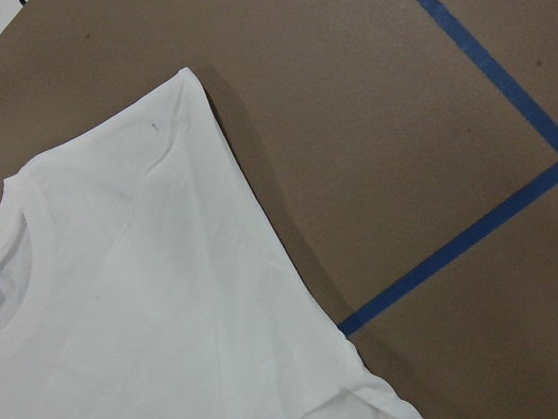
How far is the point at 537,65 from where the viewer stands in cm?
28.6

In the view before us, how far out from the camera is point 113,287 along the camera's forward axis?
0.396 m

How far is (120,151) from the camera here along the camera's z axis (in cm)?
40.4

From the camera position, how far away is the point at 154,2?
40.3cm

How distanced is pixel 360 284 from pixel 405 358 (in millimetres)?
54

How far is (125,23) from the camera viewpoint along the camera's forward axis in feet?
1.353

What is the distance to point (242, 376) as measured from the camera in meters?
0.337

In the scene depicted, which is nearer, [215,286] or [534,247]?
[534,247]

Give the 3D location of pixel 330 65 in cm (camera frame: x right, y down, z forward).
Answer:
(3.5, -9.9, 33.8)

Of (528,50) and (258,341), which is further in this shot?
(258,341)

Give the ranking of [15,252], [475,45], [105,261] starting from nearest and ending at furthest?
[475,45] → [105,261] → [15,252]

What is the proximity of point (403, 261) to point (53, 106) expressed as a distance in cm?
32.7

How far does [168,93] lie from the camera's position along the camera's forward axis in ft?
1.274

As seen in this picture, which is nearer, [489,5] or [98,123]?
[489,5]

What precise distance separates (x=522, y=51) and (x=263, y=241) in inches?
7.98

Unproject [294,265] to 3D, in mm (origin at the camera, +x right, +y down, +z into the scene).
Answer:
(11, 39, 338)

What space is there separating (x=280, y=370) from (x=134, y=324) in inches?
5.03

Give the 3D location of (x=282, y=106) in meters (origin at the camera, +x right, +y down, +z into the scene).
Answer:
(0.002, -0.073, 0.351)

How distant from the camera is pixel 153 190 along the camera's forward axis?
1.270 feet

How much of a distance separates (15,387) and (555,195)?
0.447m

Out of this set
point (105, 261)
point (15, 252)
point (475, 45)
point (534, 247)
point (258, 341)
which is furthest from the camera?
point (15, 252)

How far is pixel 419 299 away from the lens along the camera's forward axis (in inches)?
11.94

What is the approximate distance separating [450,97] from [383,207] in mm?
81
